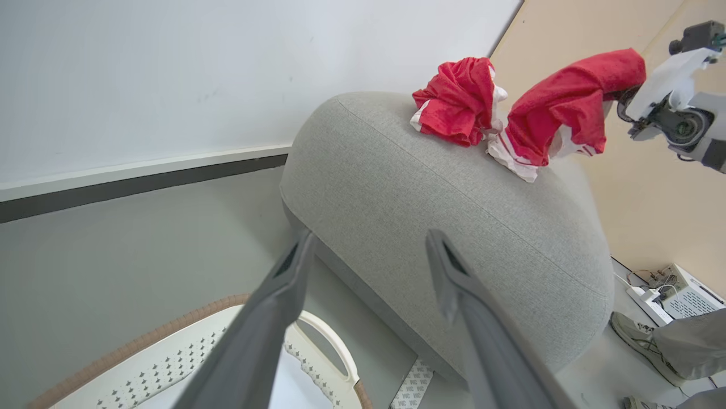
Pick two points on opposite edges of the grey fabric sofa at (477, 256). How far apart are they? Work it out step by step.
Physical span ~ 54.9 cm
Edge pixels: (282, 176), (611, 311)
Apparent span = sqrt((611 - 282)**2 + (311 - 176)**2) = 356 px
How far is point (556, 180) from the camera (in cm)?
48.6
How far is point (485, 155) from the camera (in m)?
0.446
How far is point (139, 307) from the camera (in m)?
0.401
